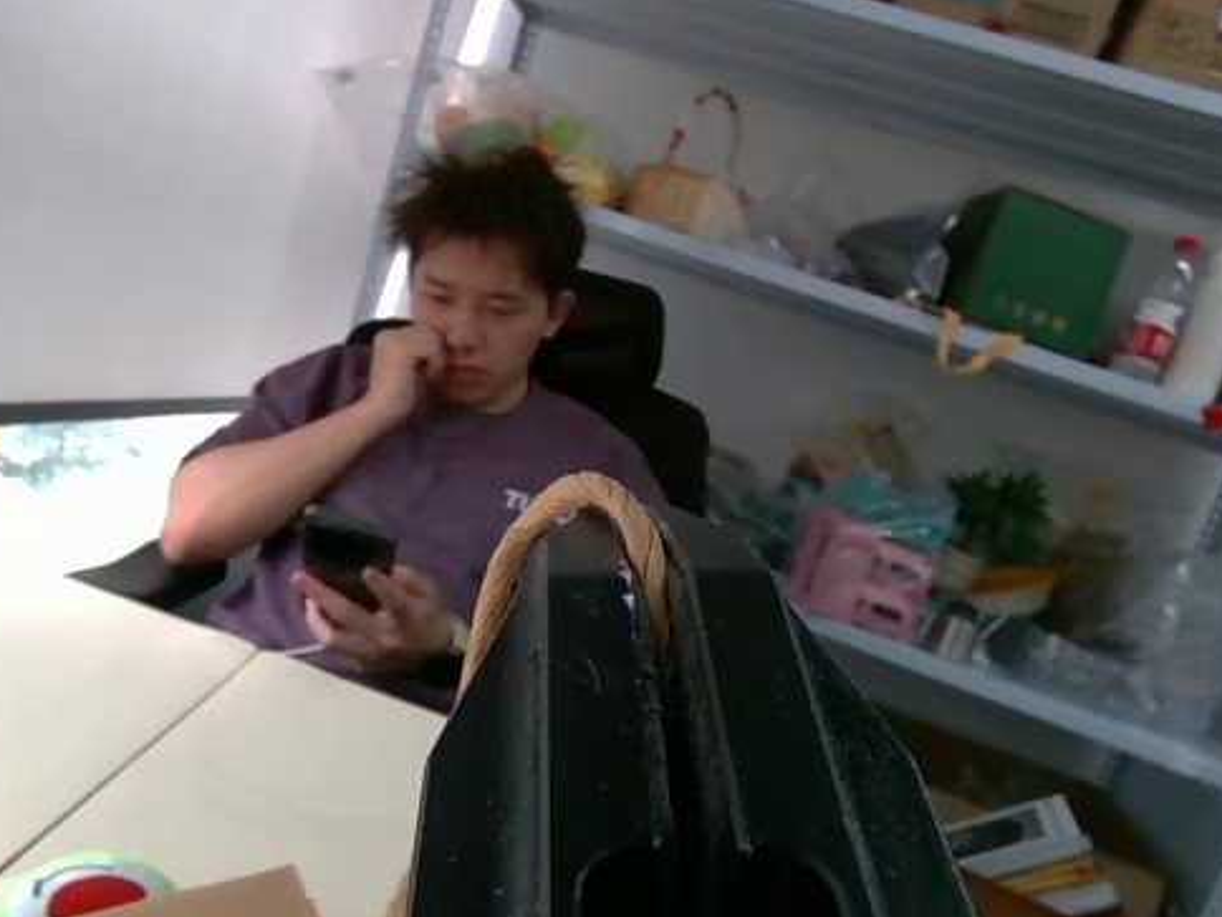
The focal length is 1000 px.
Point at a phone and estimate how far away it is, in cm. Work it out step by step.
Pixel: (344, 546)
Endpoints: (304, 545), (385, 572)
Span in the image = sqrt((385 - 304)^2 + (572 - 545)^2) = 85 px
Physical span: about 7.5 cm
Depth = focal length * physical span / span in the image = 1000 * 7.5 / 85 = 88.2 cm
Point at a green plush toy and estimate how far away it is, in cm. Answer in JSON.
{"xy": [82, 882], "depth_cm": 31.7}
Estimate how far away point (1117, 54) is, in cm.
134.4
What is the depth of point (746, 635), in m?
0.072
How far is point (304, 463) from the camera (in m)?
0.999
